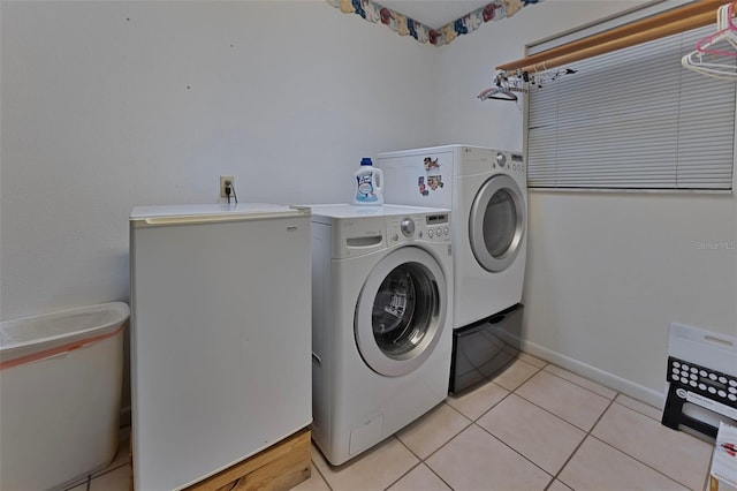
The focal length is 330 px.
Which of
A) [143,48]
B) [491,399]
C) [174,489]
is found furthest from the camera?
[491,399]

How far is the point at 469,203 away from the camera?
5.52ft

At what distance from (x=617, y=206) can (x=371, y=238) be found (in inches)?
54.8

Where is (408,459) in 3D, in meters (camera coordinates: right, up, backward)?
(0.16, -0.87, -1.35)

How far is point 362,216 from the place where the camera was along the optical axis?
1227mm

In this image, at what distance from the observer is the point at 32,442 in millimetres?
1092

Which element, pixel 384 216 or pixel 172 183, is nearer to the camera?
pixel 384 216

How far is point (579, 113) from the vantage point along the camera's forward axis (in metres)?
1.85

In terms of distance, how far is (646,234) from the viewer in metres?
1.65

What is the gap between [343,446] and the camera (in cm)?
127

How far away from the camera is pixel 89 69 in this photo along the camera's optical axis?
1300 millimetres

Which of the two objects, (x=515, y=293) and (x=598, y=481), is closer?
(x=598, y=481)

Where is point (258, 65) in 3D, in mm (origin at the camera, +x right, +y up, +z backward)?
(-569, 932, -1709)

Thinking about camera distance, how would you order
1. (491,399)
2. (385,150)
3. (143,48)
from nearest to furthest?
(143,48)
(491,399)
(385,150)

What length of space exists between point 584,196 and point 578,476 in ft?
4.46

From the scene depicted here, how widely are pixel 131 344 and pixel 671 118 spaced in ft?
7.63

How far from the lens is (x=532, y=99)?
2.04 metres

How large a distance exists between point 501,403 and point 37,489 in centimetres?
189

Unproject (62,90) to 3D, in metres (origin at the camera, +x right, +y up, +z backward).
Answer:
(-1.16, 0.59, -1.26)

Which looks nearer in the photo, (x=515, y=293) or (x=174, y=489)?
(x=174, y=489)

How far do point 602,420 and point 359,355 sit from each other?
49.1 inches

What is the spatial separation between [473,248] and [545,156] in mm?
817

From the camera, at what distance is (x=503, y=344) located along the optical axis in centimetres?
197
